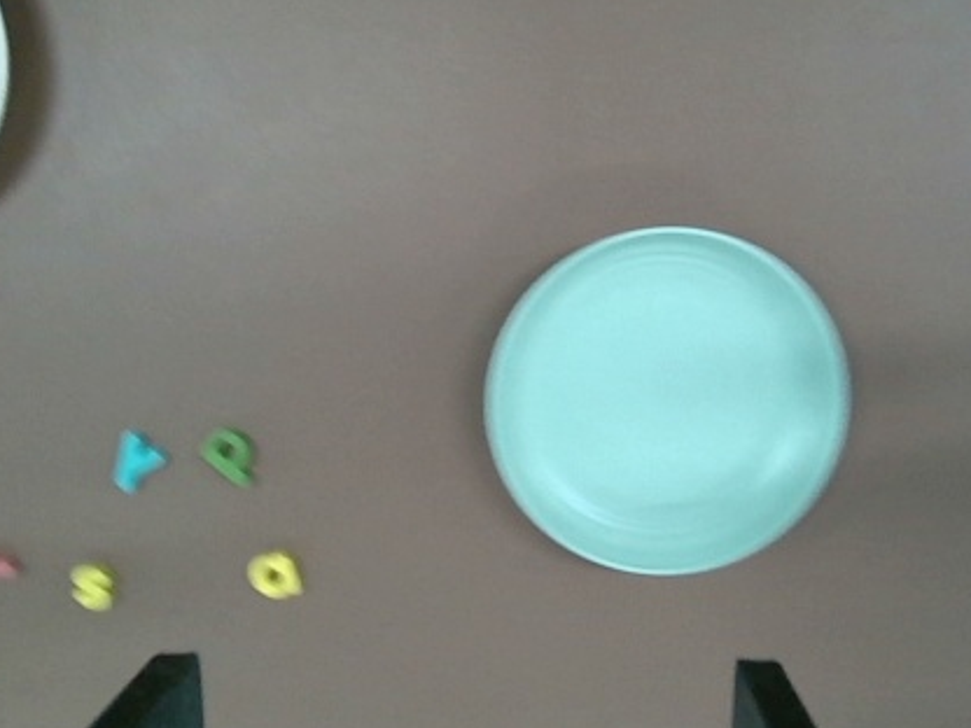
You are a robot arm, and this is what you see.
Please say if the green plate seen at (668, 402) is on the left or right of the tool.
right
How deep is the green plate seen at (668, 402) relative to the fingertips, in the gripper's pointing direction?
approx. 0.361 meters
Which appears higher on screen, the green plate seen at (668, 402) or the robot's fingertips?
the green plate seen at (668, 402)
